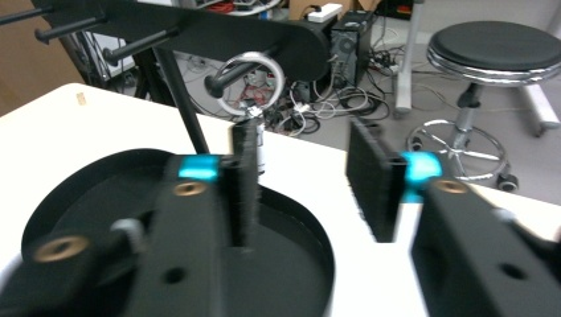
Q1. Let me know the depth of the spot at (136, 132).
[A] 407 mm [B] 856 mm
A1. A

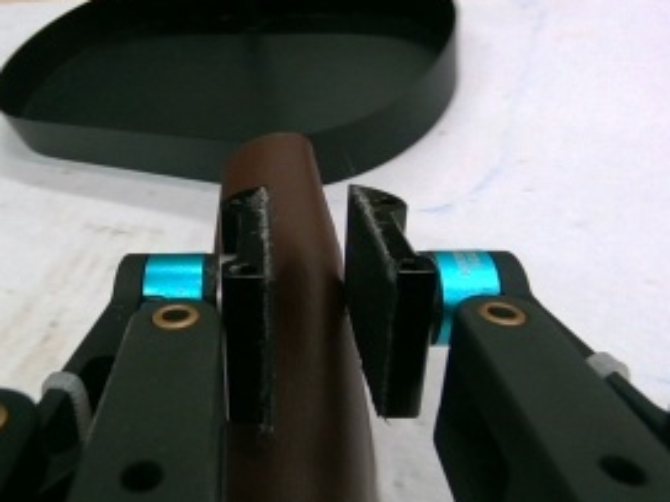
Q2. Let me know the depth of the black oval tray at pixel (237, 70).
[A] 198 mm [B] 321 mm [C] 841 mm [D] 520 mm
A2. B

